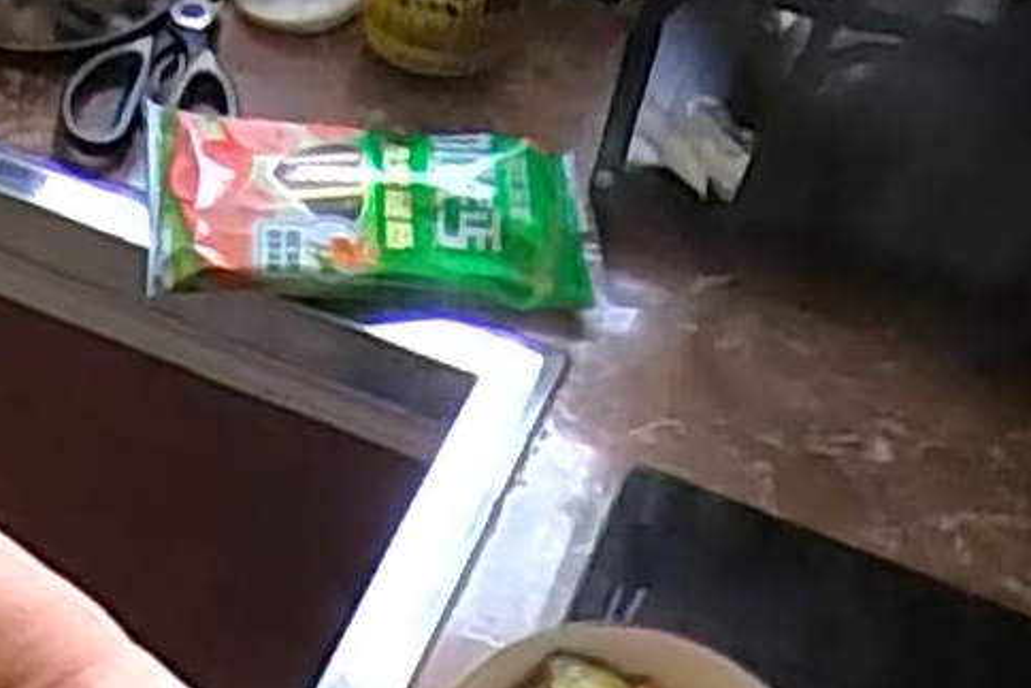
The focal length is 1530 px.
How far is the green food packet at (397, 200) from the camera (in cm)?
72.2
